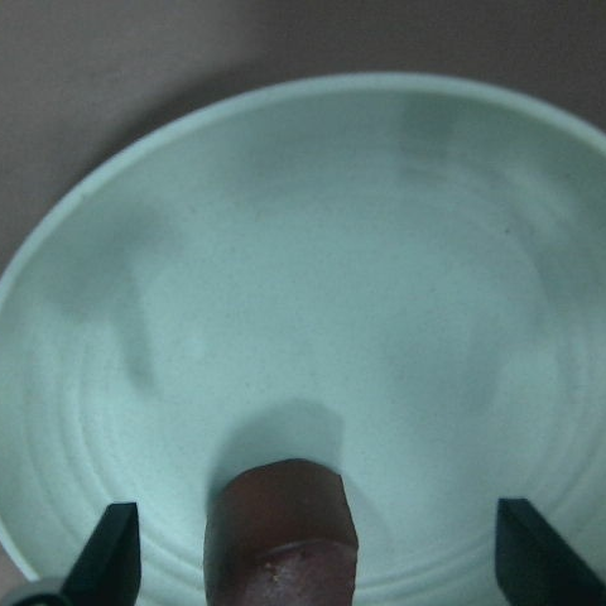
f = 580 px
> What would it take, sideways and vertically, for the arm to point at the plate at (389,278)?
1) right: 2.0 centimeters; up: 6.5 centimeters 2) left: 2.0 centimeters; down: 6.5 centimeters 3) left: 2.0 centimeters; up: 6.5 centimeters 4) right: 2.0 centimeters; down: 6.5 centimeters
1
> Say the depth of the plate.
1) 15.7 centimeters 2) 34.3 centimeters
1
